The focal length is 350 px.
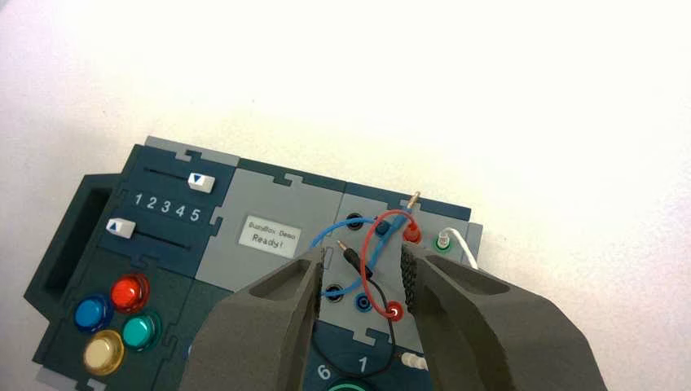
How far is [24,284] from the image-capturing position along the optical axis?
40.2 centimetres

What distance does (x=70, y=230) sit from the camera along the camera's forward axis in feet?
1.011

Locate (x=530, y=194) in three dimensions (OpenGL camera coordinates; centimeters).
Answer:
(18.7, 0.3, -34.1)

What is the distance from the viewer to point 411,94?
39.2 cm

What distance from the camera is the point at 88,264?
29.7 cm

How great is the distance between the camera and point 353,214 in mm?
272

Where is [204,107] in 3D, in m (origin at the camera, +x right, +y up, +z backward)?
(-0.171, 0.114, -0.433)

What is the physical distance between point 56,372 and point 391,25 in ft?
1.570

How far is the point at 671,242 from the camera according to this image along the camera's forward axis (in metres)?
0.310

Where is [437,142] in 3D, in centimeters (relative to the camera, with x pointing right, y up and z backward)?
(10.4, 5.9, -37.1)

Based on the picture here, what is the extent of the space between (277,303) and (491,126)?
348 millimetres

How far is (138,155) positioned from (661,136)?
50.3cm

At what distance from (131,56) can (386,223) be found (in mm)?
446

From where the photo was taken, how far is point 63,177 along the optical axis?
43.7cm

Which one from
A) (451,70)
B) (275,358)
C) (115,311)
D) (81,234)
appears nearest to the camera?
(275,358)

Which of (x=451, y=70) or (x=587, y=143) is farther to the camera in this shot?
(x=451, y=70)

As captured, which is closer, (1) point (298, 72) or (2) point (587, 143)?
(2) point (587, 143)

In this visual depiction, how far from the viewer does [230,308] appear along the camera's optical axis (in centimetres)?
8.1

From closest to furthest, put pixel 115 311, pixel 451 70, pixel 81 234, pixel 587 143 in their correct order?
pixel 115 311, pixel 81 234, pixel 587 143, pixel 451 70

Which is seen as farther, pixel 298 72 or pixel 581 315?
pixel 298 72

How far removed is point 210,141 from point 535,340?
410 millimetres

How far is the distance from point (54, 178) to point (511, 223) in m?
0.545

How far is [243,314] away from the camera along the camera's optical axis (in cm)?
7.8
